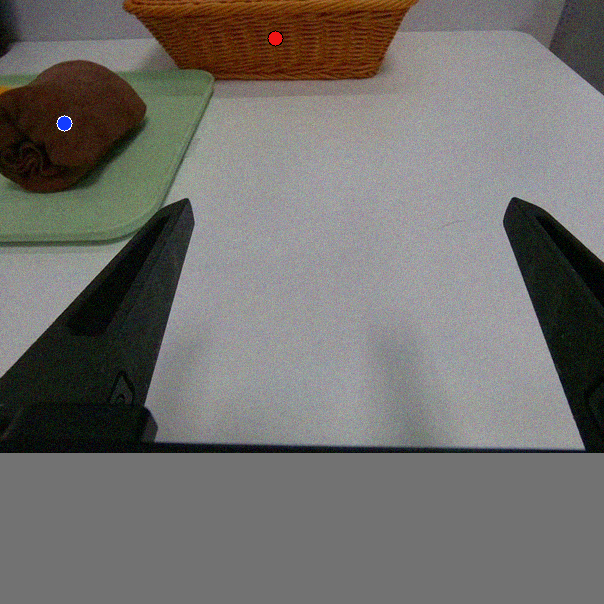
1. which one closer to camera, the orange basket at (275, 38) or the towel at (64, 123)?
the towel
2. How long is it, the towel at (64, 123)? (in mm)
approximately 113 millimetres
